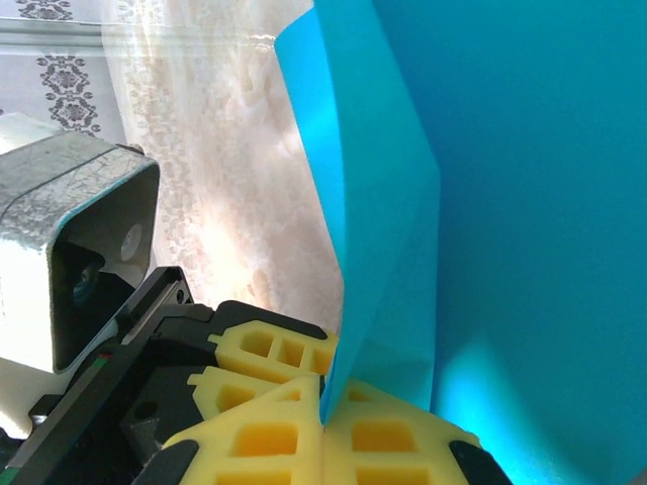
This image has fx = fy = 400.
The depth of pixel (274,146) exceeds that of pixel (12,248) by 0.088m.
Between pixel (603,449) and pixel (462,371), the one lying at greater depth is pixel (462,371).
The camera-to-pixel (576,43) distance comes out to 0.062m.
